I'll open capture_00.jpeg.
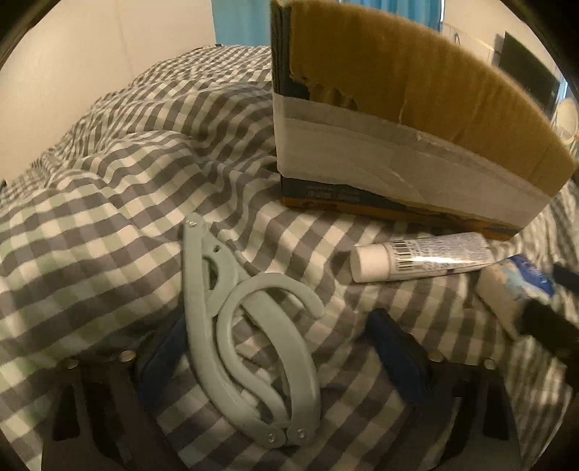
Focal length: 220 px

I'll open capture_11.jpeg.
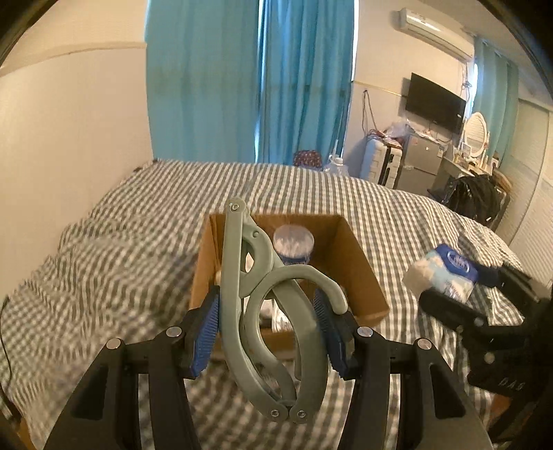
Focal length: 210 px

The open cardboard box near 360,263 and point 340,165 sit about 149.4 centimeters from each other.
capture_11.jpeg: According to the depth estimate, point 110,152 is 47.5 centimeters from the camera.
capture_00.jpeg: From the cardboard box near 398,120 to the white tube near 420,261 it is 7.2 centimeters.
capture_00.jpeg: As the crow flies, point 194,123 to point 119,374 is 18.6 centimeters.
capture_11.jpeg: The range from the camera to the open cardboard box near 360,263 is 27.4 centimeters.
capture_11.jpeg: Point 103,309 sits 25.2 centimeters from the camera.
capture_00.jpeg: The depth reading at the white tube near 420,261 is 10.1 centimeters.
